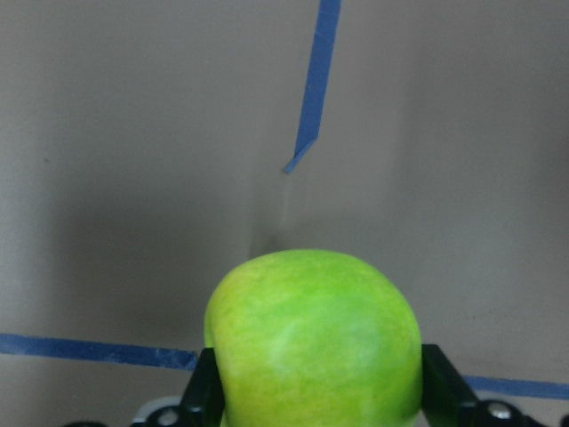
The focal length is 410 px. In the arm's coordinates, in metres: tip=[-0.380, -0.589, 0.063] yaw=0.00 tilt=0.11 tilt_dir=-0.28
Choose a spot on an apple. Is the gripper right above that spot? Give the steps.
Apple: at (313, 342)
Where the gripper would land: (318, 362)
Offset right in the image ≈ -0.005 m
Offset up in the image ≈ 0.017 m
Image right, in the arm's axes = (cos(yaw), sin(yaw)) = (cos(0.00), sin(0.00)) = (1.000, 0.000)
Image up, in the arm's axes = (-sin(yaw), cos(yaw)) = (0.000, 1.000)
Move = offset right * image right + offset up * image up = -0.005 * (1.000, 0.000) + 0.017 * (0.000, 1.000) = (-0.005, 0.017) m
Goal = tip + move = (-0.380, -0.589) + (-0.005, 0.017) = (-0.385, -0.572) m
Length of the move = sqrt((-0.005)^2 + 0.017^2) = 0.018 m
Lined up (within 0.02 m)? 0.018 < 0.02, so yes
